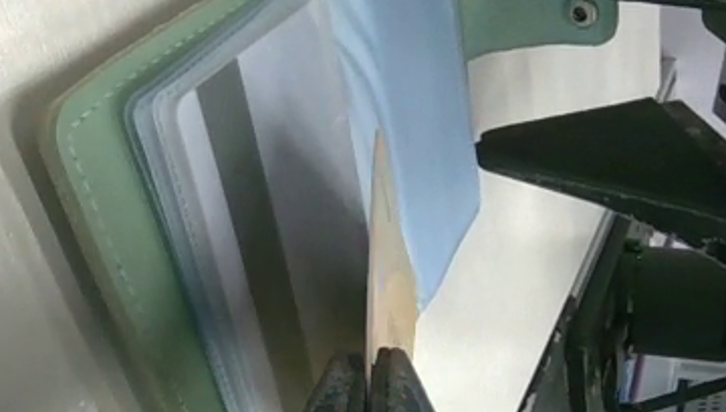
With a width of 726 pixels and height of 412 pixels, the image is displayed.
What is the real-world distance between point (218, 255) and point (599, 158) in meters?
0.152

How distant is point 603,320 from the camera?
45.0 centimetres

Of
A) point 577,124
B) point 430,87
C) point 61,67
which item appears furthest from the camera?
point 577,124

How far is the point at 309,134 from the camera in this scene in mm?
164

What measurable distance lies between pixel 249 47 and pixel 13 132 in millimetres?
48

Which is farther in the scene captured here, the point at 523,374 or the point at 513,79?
the point at 523,374

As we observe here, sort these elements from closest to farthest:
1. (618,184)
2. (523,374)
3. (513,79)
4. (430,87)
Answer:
(430,87)
(618,184)
(513,79)
(523,374)

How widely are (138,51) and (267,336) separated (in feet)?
0.186

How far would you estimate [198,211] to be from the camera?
5.56 inches

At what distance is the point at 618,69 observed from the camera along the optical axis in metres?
0.495

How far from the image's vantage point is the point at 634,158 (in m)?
0.262

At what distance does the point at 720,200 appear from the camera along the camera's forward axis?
0.247 meters

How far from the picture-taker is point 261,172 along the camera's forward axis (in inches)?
5.97

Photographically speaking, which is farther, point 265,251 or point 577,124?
point 577,124

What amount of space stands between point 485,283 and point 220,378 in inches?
6.33

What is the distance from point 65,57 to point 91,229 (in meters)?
0.024

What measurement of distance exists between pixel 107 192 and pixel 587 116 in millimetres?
188

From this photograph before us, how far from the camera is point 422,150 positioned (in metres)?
0.221

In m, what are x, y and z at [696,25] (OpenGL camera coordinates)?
(0.274, 0.147, -0.717)

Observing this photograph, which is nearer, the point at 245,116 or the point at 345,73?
the point at 245,116

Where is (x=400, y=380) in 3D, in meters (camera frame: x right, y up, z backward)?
(0.005, -0.024, -0.121)

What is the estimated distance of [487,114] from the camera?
0.288 m

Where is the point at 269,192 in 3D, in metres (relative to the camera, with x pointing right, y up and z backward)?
(-0.016, 0.002, -0.155)
